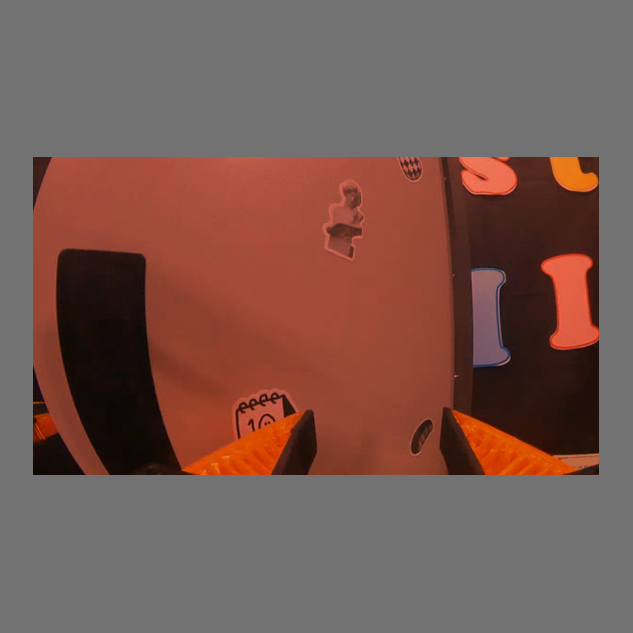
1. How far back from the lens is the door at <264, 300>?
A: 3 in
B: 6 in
B
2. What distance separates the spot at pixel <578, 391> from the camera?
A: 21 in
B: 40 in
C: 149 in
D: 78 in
A
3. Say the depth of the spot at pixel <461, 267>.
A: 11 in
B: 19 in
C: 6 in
A
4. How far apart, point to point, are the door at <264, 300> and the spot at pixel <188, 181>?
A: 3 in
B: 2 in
A
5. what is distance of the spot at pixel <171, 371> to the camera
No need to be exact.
5 in.
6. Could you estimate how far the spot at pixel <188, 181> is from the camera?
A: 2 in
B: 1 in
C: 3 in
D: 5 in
D
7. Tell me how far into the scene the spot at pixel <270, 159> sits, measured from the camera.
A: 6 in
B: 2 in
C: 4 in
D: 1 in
A
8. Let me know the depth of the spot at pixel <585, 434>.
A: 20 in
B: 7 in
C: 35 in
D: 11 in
A
